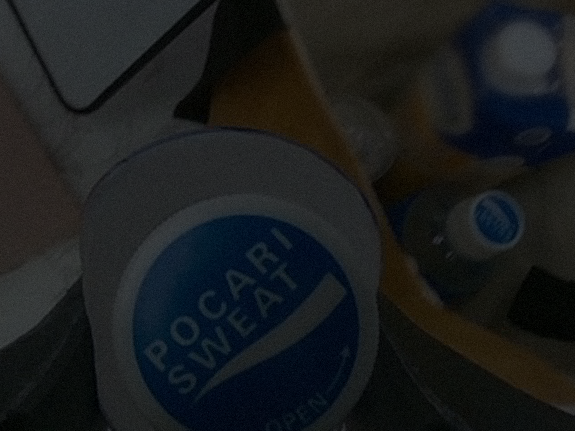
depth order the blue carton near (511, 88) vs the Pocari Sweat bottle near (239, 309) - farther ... The blue carton.
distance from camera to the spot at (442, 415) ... 8 cm.
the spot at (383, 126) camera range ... 41 cm.
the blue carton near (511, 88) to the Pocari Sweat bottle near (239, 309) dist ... 29 cm.
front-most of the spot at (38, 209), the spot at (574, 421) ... The spot at (574, 421).
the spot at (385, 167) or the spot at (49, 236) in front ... The spot at (385, 167).
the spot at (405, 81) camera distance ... 52 cm.
